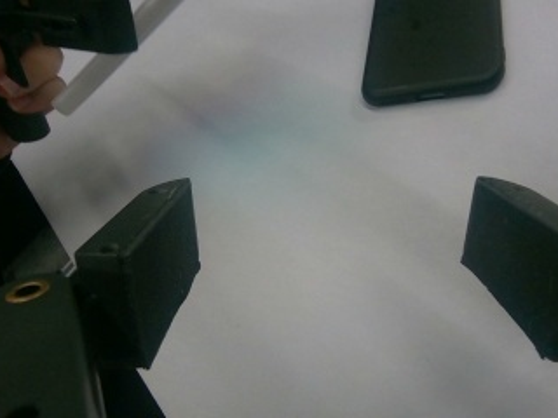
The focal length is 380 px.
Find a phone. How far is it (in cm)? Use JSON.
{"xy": [435, 49], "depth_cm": 21.7}
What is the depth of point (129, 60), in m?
0.387
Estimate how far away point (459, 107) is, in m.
0.204
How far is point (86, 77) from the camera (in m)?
0.190
